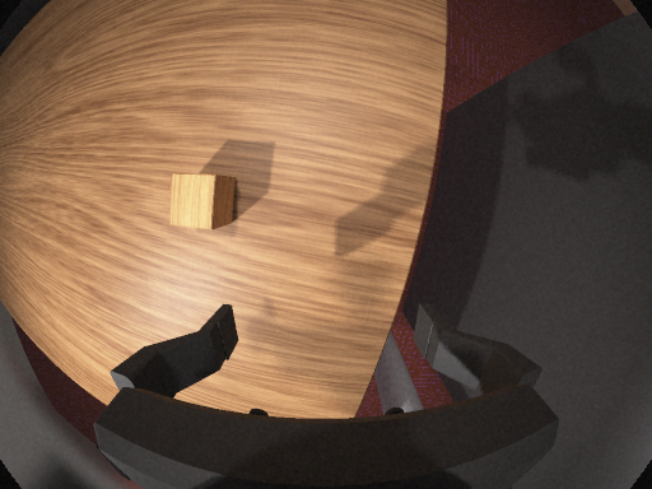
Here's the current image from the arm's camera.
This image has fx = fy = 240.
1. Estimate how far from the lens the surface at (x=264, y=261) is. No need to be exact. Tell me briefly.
Around 7 inches.
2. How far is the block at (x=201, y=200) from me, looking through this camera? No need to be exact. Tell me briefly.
Maybe 5 inches.
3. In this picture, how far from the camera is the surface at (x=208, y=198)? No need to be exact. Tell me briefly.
Somewhere near 5 inches.
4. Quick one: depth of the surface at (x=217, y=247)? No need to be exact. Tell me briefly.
It's about 7 inches away.
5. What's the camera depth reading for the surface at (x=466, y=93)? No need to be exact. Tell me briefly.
That's 32 inches.
